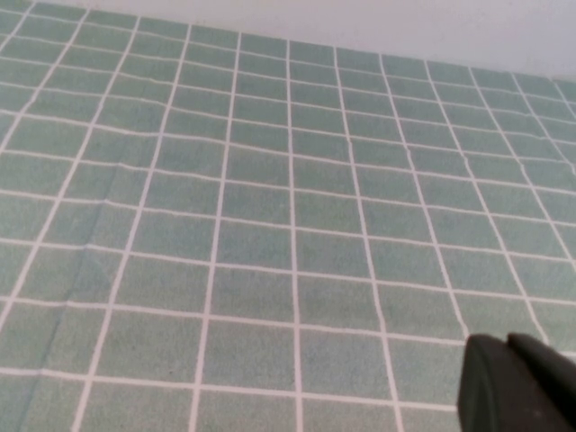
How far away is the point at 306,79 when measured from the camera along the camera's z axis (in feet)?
1.68

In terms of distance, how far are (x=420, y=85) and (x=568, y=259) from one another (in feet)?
0.76

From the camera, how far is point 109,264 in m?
0.32

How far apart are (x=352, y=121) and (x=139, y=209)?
0.695 ft

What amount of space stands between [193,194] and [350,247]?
11.2 cm

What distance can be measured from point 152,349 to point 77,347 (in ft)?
0.12

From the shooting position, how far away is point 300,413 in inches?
10.92

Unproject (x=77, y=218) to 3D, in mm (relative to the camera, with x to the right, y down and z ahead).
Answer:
(-126, -2, 339)

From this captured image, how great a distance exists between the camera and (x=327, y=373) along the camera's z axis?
0.30 m

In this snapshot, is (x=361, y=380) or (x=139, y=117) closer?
(x=361, y=380)

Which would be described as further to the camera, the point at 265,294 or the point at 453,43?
the point at 453,43

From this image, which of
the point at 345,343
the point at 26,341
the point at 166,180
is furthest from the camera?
the point at 166,180

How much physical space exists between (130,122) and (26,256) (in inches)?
5.67

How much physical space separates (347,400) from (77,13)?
43.6 cm

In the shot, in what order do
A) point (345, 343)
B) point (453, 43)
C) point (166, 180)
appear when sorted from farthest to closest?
point (453, 43) > point (166, 180) > point (345, 343)

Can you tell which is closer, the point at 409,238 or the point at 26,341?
the point at 26,341

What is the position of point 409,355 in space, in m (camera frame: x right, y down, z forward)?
(0.073, 0.076, 0.313)

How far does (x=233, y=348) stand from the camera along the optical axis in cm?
29.5

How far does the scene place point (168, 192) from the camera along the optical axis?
0.37 m

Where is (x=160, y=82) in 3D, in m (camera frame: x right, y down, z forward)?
(-0.102, -0.119, 0.463)

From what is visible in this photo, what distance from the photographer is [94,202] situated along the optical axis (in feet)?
1.15

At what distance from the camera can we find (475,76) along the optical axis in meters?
0.58

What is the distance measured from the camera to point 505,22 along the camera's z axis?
565 millimetres
